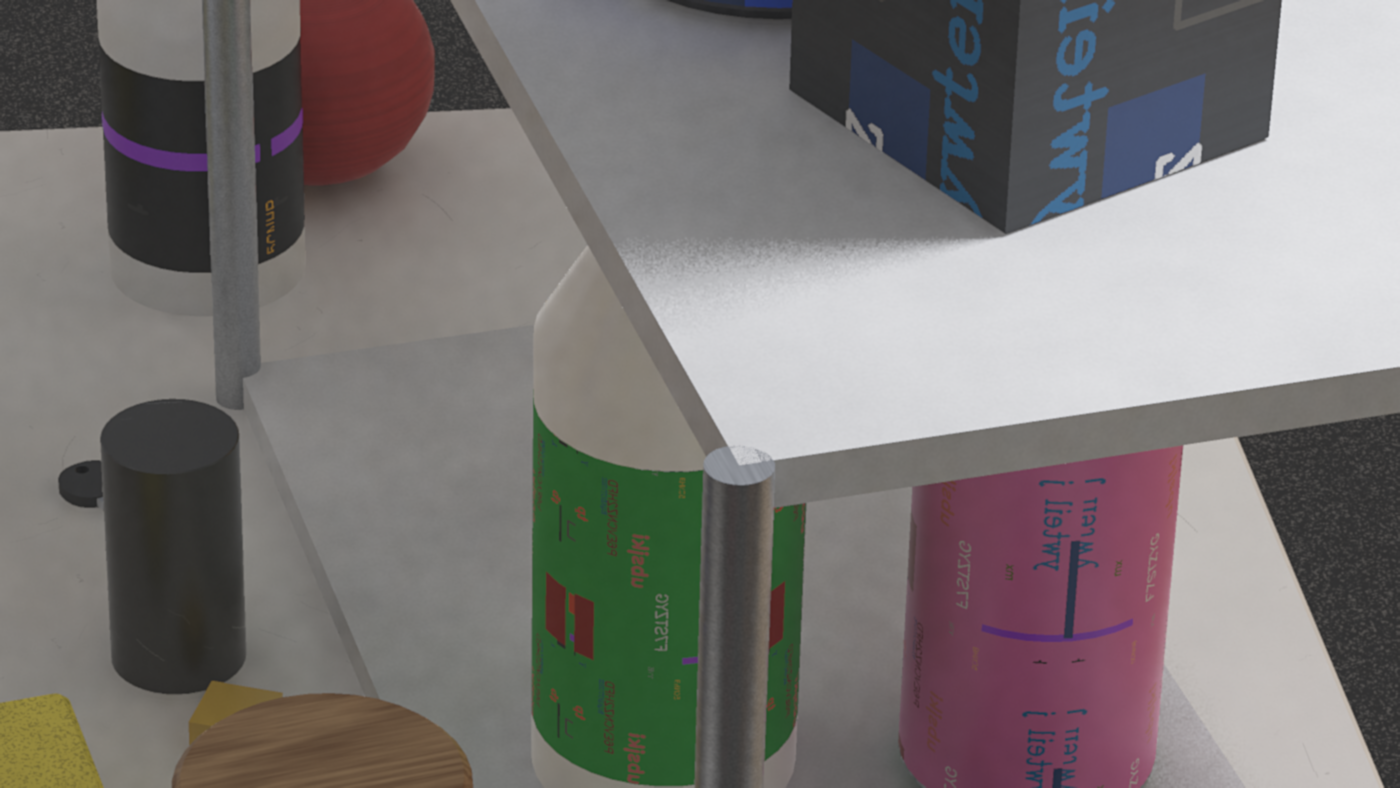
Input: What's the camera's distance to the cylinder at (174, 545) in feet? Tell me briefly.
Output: It's about 4.2 ft away.
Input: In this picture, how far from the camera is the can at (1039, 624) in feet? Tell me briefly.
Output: About 3.9 ft.
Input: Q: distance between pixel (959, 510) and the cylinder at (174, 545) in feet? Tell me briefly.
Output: The distance is about 0.7 ft.
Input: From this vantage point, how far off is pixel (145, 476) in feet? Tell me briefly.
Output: It's about 4.1 ft away.
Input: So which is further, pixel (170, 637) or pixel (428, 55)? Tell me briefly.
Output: Pixel (428, 55) is the more distant one.
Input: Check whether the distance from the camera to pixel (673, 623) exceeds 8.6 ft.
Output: no
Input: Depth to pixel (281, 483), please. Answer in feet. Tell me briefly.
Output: Roughly 4.5 ft.
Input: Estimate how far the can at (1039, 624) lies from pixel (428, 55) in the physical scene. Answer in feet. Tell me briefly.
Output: Straight line: 1.3 ft.
